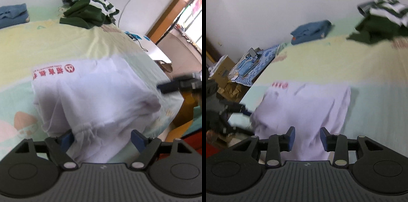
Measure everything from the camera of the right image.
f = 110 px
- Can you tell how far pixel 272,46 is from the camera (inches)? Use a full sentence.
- Looking through the camera, pixel 272,46 is about 41.8 inches away.
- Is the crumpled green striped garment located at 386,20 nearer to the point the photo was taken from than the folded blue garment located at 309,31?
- yes
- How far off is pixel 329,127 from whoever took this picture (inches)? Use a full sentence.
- From the lens, pixel 329,127 is about 8.6 inches away.
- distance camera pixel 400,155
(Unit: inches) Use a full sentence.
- Pixel 400,155 appears at a camera distance of 1.9 inches.
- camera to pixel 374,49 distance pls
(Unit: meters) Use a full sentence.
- Pixel 374,49 has a depth from the camera of 0.337 meters.
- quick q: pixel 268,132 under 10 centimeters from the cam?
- no
